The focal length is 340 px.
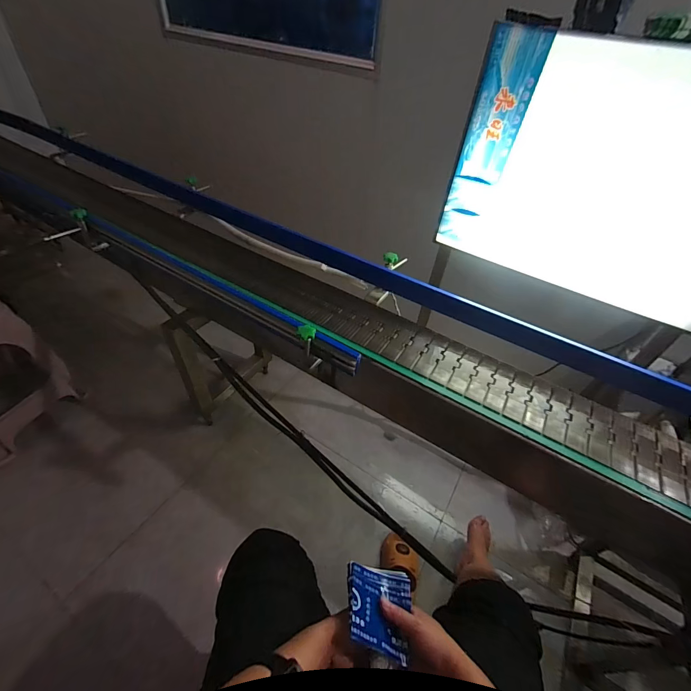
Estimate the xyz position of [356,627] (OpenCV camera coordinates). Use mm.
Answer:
(14, 364, 443)

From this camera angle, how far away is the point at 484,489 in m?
1.21

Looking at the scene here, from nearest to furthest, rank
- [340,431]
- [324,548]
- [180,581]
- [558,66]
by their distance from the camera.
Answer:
[558,66], [180,581], [324,548], [340,431]

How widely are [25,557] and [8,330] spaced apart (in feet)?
2.18

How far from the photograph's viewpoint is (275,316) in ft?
2.39

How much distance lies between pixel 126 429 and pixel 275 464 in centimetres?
56.3

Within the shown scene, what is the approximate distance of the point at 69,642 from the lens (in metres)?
0.86

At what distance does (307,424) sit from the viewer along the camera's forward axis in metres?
1.40

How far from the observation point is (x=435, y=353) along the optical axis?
77.7 cm

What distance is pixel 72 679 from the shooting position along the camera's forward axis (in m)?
0.83

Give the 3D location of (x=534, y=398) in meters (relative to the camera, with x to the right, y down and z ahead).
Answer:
(0.389, 0.108, 0.707)

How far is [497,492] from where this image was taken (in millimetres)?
1210

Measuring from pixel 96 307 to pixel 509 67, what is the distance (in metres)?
2.05

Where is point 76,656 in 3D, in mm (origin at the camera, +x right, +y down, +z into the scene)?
(-663, 769, 848)

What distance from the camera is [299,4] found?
1.65 metres

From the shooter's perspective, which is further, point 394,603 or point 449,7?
point 449,7

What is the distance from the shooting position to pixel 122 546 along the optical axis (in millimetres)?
996

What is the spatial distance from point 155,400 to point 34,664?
0.76 m

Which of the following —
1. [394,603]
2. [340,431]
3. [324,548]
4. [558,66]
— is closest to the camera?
[394,603]

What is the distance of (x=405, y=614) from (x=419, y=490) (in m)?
0.84

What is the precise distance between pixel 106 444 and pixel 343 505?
856mm

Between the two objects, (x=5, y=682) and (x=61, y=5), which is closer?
(x=5, y=682)

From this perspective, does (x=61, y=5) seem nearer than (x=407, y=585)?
No
